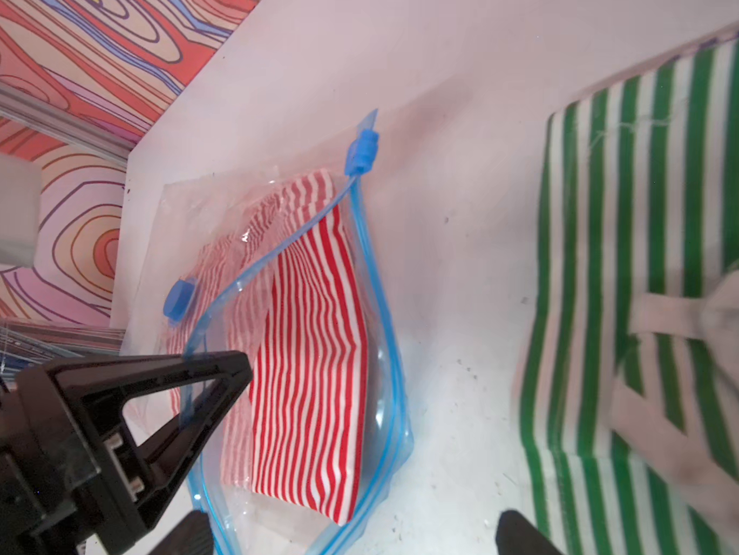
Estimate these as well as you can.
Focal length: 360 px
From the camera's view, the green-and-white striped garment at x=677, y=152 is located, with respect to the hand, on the right.
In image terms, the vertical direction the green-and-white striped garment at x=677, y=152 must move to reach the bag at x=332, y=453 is down.
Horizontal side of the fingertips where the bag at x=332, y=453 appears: left
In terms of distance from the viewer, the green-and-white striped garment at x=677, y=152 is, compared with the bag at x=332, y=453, closer.
